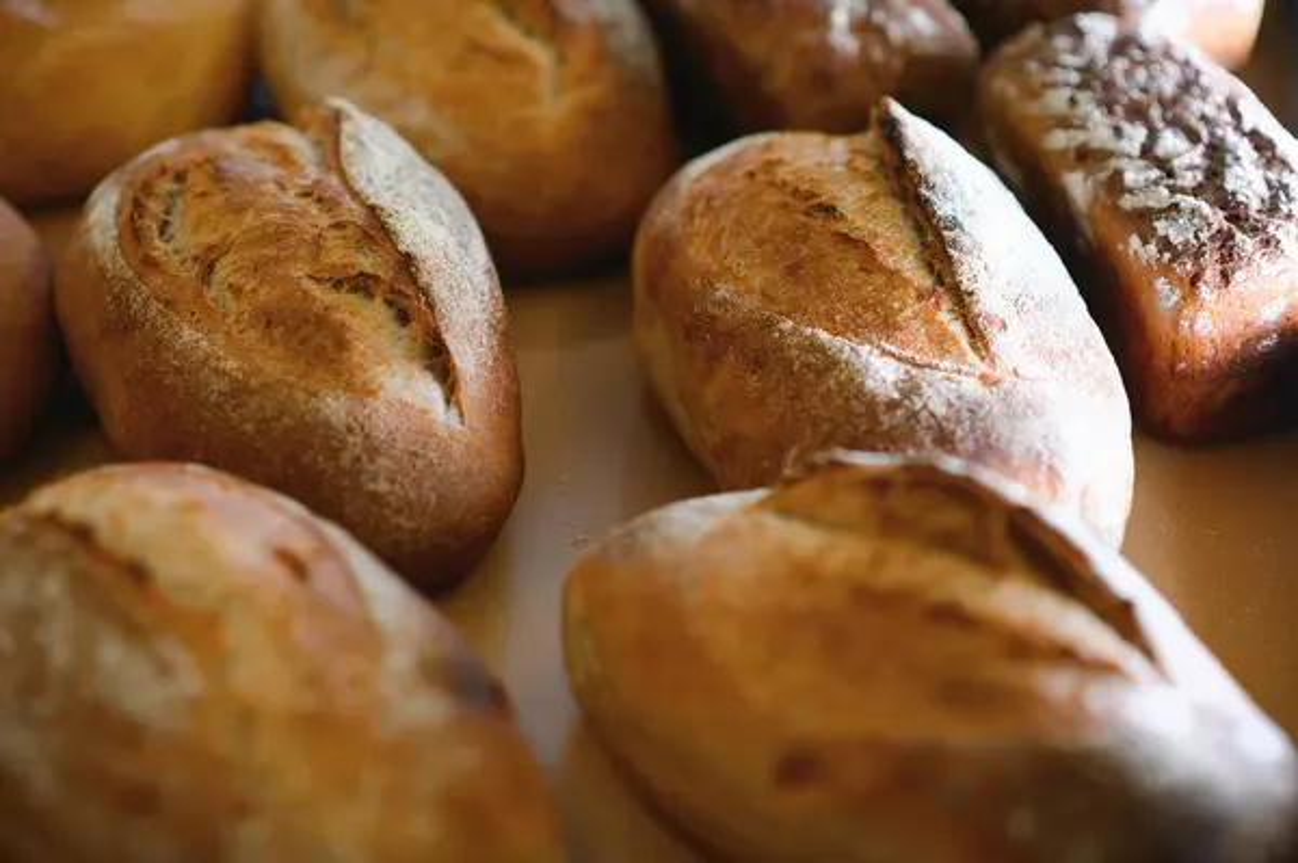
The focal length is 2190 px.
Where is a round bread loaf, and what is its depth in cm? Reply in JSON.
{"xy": [303, 332], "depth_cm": 79.0}
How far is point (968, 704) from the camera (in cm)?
65.2
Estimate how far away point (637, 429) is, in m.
0.90
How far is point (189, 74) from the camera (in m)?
0.98
